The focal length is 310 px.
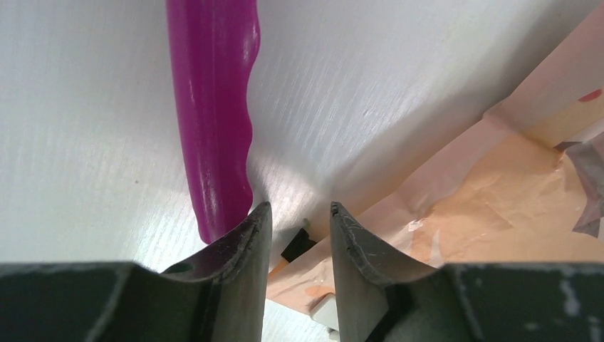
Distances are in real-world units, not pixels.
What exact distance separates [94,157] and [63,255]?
0.06 metres

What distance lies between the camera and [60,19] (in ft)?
0.31

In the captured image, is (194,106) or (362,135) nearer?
(194,106)

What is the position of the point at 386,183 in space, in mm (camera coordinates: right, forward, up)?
(44, 161, -6)

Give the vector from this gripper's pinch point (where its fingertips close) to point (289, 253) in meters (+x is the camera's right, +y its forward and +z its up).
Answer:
(-0.006, 0.015, -0.026)

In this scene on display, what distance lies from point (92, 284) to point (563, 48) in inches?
6.79

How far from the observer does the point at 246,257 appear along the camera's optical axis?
82 mm

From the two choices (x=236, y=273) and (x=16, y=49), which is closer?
(x=236, y=273)

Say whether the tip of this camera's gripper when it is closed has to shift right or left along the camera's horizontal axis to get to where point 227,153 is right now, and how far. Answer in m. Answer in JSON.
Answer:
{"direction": "left", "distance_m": 0.027}

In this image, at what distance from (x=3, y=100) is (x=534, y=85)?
8.02 inches

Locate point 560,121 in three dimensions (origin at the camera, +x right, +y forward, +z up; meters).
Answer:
(0.107, 0.127, 0.021)

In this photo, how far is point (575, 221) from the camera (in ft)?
0.47

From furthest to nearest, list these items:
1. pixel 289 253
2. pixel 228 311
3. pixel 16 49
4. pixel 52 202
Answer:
pixel 289 253
pixel 52 202
pixel 16 49
pixel 228 311

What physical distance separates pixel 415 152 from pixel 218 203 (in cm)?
9.9

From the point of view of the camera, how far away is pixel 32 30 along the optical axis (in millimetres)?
95

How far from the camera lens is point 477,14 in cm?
12.5

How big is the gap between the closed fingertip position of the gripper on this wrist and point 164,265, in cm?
7.6

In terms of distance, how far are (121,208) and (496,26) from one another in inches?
7.11

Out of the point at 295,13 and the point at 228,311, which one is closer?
the point at 228,311

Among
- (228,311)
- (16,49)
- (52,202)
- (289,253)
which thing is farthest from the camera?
(289,253)

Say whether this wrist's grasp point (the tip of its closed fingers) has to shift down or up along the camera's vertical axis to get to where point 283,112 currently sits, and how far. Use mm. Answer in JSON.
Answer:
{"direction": "up", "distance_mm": 43}

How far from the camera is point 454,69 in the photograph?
0.446ft

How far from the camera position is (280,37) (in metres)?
0.11

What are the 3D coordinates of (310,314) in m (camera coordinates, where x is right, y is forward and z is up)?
(0.004, 0.176, -0.082)

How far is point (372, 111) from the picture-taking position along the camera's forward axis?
137mm

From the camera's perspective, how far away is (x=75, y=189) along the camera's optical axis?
12.4 centimetres

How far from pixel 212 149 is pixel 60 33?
5.9 centimetres
